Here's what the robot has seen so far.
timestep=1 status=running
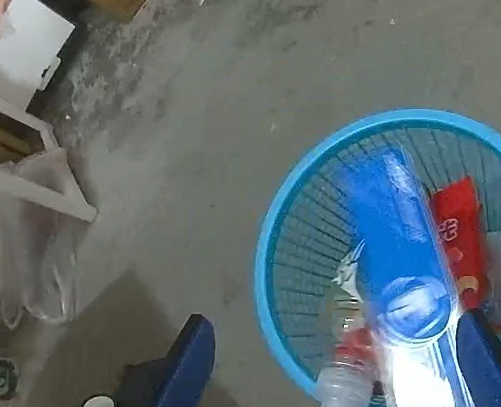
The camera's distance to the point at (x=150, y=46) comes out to 106.7 cm.
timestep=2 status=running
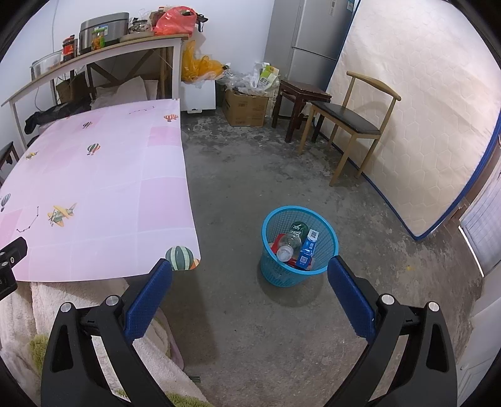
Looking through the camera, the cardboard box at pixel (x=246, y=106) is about 135.5 cm away.
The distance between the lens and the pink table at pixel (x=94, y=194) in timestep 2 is 22.3 cm.
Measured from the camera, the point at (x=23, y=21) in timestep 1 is 126.8 cm away.
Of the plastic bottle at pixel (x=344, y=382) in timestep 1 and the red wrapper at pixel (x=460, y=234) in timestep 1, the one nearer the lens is the plastic bottle.
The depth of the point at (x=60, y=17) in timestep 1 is 131.3 cm.
